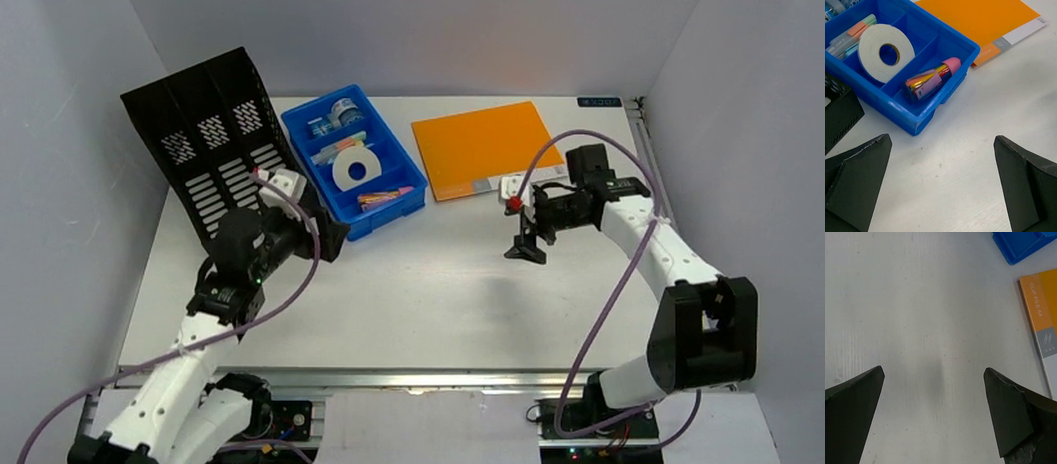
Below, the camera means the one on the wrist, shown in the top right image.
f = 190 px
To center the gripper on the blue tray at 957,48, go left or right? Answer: Right.
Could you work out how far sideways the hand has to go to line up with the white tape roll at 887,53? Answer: Left: 128 mm.
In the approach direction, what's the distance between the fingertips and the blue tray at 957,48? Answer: 262 mm.
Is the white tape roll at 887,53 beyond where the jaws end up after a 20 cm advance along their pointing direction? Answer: Yep.
